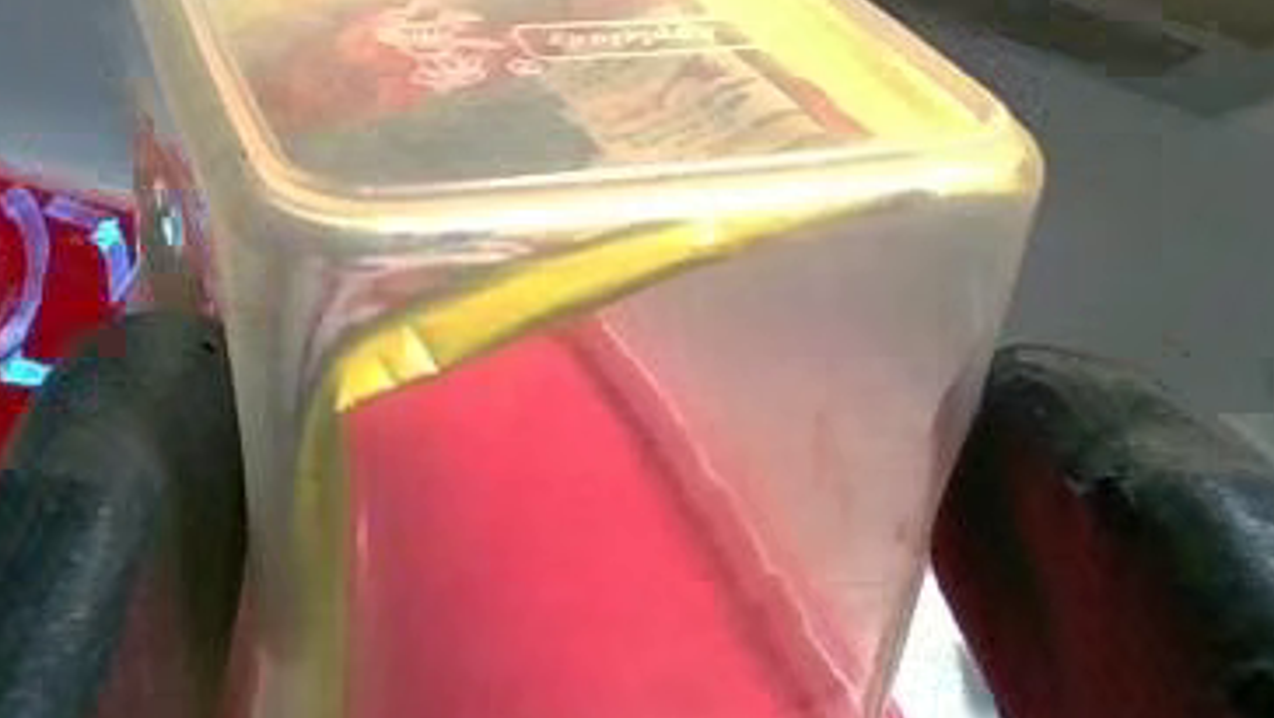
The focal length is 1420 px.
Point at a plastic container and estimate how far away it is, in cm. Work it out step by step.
Pixel: (596, 232)
Edges: (242, 411), (985, 358)
Size in pixels = sqrt((985 - 242)^2 + (411 - 358)^2) = 745 px
Physical size ≈ 4.6 cm
Depth = focal length * physical size / size in pixels = 1420 * 4.6 / 745 = 8.8 cm
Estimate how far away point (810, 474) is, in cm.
9.1
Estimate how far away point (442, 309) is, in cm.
7.9
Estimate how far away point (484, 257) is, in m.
0.078
